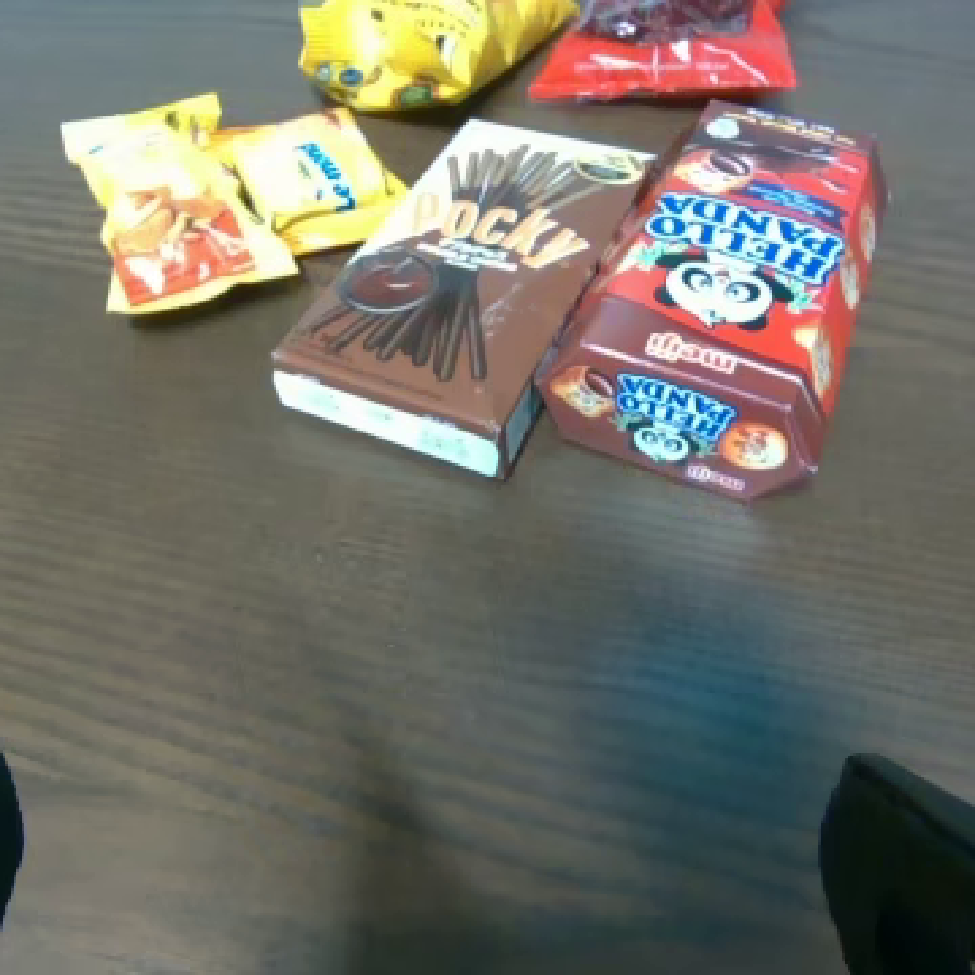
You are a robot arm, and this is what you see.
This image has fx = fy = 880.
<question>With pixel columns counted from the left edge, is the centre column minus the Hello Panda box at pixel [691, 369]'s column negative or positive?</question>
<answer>negative</answer>
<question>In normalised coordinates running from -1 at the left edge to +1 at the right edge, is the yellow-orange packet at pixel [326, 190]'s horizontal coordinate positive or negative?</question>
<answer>negative</answer>
